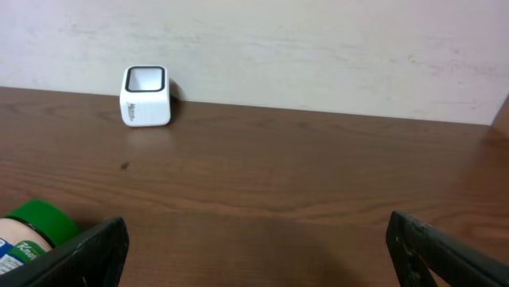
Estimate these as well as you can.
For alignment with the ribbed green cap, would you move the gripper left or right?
left

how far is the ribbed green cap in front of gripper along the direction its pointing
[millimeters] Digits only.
103

